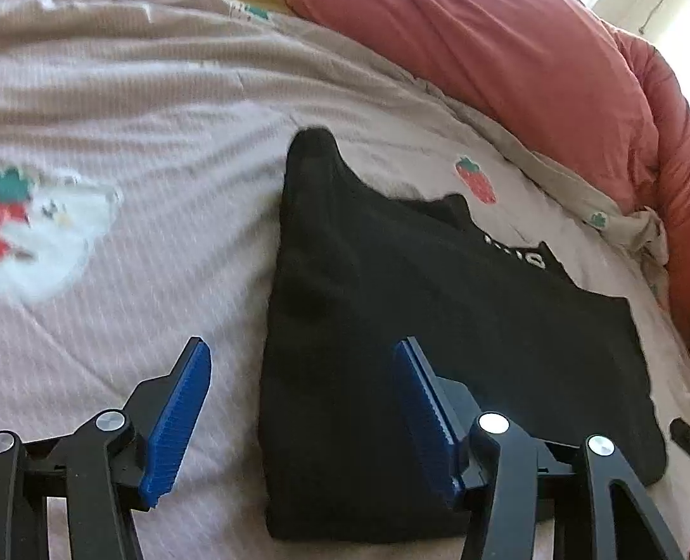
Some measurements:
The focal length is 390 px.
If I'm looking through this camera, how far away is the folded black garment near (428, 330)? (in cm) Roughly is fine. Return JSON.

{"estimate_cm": 20}

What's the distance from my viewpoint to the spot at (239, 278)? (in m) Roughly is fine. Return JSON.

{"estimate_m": 0.18}

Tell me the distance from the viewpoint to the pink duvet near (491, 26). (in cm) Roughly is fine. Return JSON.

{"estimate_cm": 41}

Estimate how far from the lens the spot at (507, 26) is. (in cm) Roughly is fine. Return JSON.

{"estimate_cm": 40}

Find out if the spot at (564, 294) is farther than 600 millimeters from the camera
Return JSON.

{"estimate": false}

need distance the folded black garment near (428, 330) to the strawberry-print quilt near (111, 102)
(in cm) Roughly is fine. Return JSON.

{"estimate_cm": 24}

